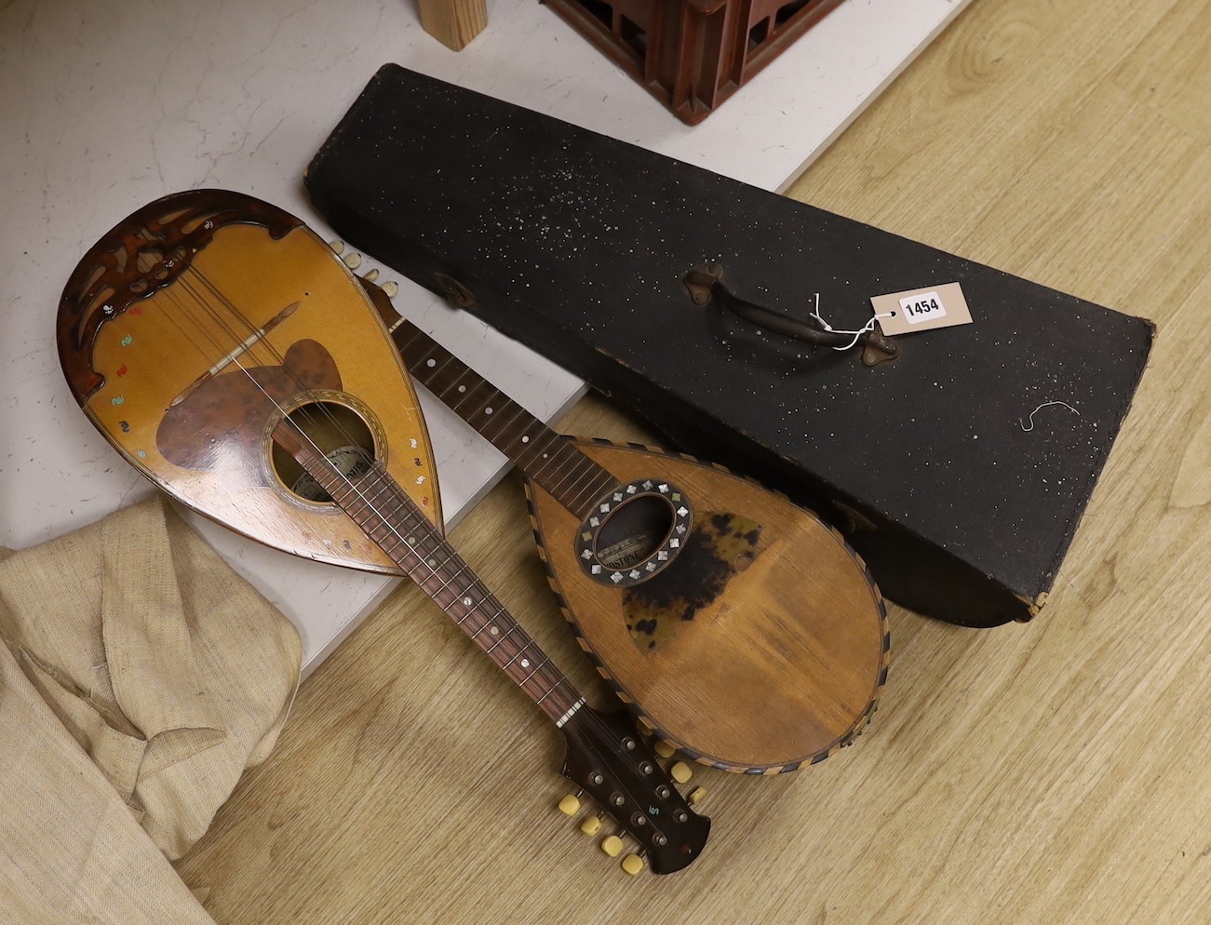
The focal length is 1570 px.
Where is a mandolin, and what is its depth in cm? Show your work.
Location: (310, 442)
Opposite edges: (112, 229), (698, 853)
Size in the image = √((698 - 112)² + (853 - 229)²) = 856 px
Physical size ≈ 63.3 cm
Distance from the camera = focal length · physical size / size in the image = 1570 · 63.3 / 856 = 116.1 cm
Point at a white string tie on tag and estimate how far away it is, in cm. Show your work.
Location: (850, 332)
Opposite edges: (812, 316), (893, 317)
Size in the image = √((893 - 812)² + (317 - 316)²) = 81 px
Physical size ≈ 6.1 cm
Distance from the camera = focal length · physical size / size in the image = 1570 · 6.1 / 81 = 118.2 cm
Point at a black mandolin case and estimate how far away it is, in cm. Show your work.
Location: (731, 374)
Opposite edges: (337, 126), (1087, 495)
Size in the image = √((1087 - 337)² + (495 - 126)²) = 836 px
Physical size ≈ 63.5 cm
Distance from the camera = focal length · physical size / size in the image = 1570 · 63.5 / 836 = 119.3 cm
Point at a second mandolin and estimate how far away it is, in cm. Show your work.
Location: (687, 583)
Opposite edges: (370, 289), (861, 729)
Size in the image = √((861 - 370)² + (729 - 289)²) = 659 px
Physical size ≈ 48.3 cm
Distance from the camera = focal length · physical size / size in the image = 1570 · 48.3 / 659 = 115.1 cm
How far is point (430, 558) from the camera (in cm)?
114.7
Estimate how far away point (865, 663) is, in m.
1.14
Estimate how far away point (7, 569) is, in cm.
113.7
